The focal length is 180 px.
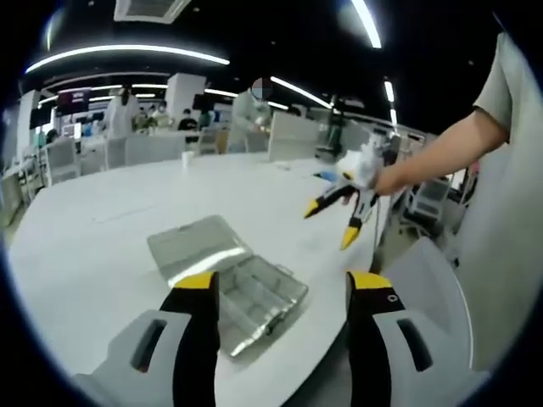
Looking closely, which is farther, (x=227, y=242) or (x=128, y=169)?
(x=128, y=169)

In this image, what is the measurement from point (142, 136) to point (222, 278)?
3.542 feet

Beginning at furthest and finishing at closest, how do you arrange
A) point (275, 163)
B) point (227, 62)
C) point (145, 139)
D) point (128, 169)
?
point (227, 62) → point (275, 163) → point (145, 139) → point (128, 169)

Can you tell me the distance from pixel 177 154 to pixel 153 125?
2.08 metres

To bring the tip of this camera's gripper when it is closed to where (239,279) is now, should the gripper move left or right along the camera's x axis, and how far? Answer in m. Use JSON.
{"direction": "left", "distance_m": 0.062}

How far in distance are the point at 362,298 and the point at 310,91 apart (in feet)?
17.63

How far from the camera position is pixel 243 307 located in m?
0.24

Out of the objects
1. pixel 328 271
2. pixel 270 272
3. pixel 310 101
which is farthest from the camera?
pixel 310 101

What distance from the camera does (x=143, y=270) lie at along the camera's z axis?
0.25m

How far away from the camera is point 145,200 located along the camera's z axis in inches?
19.21

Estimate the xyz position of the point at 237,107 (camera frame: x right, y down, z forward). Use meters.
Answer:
(-0.363, -0.789, 1.433)

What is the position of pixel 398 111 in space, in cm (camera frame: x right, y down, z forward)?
(344.3, -244.4, 393.0)

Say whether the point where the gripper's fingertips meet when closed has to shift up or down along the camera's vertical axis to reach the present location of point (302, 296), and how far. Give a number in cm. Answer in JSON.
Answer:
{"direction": "down", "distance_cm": 9.8}

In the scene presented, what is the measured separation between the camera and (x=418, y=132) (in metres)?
4.19

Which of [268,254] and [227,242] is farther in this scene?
[268,254]

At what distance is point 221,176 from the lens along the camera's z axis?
2.721 ft

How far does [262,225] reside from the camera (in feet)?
1.63

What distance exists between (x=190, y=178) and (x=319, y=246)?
62.7cm

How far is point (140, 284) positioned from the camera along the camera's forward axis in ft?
0.72

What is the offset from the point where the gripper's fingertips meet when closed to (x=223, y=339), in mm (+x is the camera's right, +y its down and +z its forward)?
(-75, 150, 59)

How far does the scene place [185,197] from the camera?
56.3cm

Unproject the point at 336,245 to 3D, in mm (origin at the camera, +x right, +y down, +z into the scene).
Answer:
(152, 130, 448)

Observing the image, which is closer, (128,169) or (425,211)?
(128,169)

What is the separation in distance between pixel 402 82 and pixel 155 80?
20.204 ft

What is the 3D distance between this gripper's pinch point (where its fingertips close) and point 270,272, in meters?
0.18

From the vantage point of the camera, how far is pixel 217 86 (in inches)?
160.73

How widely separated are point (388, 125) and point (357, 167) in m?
5.64
